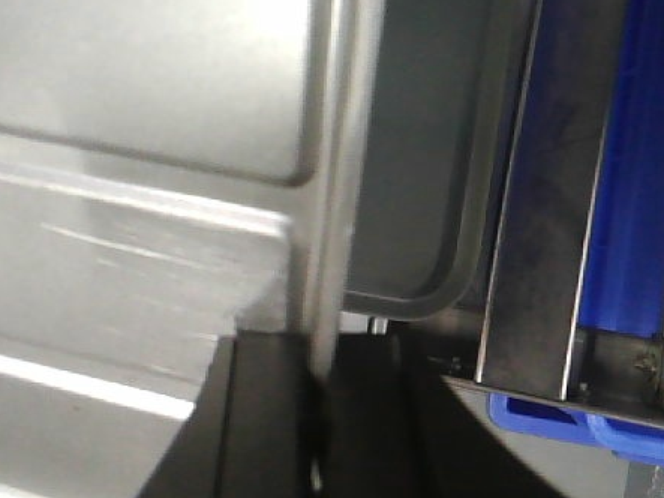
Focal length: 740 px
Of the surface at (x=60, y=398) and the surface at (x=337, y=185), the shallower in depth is the surface at (x=337, y=185).
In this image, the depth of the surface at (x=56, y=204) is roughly fifteen centimetres.
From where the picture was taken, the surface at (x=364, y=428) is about nine centimetres away.
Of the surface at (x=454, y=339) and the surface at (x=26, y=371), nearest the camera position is the surface at (x=26, y=371).
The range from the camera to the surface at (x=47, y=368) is sixteen centimetres.
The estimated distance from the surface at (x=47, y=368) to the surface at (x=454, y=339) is twenty-four centimetres.
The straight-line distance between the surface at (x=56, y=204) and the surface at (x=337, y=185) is six centimetres.
